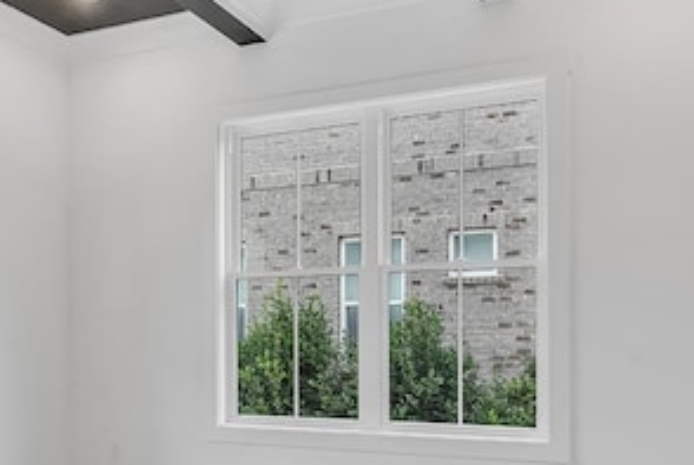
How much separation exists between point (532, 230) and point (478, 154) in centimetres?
48

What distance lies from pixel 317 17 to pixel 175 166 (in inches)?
46.4

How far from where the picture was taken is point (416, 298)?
4.22 m

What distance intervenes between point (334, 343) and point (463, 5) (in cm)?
187

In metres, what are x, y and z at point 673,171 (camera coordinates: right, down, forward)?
(1.44, -0.26, 3.65)

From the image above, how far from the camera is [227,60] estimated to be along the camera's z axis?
4.64 metres

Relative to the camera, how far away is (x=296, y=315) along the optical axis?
14.7 ft

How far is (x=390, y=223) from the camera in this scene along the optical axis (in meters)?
4.30

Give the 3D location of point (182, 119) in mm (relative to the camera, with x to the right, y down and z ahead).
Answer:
(-975, -659, 4710)

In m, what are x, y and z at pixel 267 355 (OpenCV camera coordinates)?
(-0.46, 0.71, 4.51)

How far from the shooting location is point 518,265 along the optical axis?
13.0 feet

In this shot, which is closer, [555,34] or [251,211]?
[555,34]

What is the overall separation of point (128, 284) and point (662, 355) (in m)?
2.96

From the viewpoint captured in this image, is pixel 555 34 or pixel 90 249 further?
pixel 90 249

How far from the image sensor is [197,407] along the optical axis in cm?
448

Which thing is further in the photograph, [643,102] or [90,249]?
[90,249]

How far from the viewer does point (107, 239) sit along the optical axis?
4823 millimetres

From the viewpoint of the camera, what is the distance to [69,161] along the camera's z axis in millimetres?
4970

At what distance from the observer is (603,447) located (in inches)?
143

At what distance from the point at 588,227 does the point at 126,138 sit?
2741mm

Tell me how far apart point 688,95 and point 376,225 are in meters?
1.60
